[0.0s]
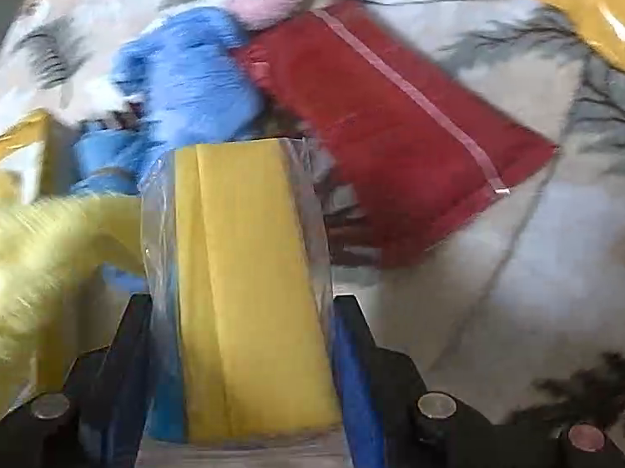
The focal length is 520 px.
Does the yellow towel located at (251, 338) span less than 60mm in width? yes
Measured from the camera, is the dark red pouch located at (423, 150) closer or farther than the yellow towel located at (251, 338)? farther
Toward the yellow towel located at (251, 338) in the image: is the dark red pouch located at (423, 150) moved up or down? down
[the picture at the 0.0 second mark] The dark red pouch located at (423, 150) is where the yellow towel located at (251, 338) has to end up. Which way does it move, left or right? right
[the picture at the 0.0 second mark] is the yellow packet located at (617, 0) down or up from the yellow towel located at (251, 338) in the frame up
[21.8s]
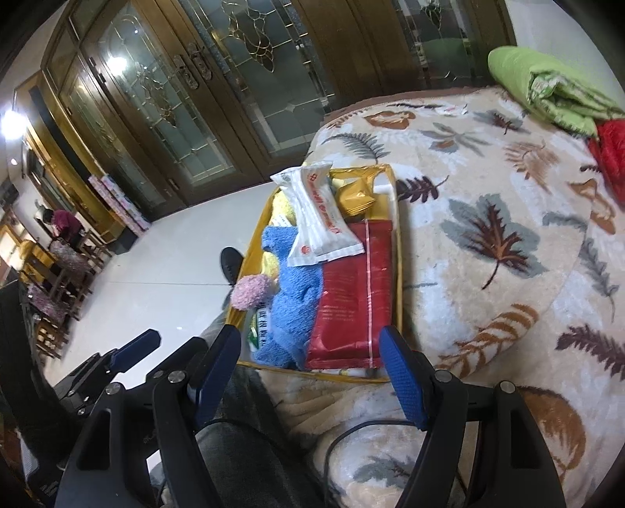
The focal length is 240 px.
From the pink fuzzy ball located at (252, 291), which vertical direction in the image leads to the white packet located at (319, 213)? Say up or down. up
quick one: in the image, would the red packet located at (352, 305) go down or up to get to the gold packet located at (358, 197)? up
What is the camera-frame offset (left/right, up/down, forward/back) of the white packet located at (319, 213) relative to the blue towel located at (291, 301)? right: 26mm, up: 83mm, forward: 2mm
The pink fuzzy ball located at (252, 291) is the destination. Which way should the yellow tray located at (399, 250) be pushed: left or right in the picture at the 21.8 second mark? left
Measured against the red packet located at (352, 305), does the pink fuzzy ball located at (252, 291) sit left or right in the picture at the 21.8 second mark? left
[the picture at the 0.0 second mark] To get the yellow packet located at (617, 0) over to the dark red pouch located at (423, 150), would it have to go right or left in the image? left
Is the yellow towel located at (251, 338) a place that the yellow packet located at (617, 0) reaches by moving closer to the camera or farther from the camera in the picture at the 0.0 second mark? closer
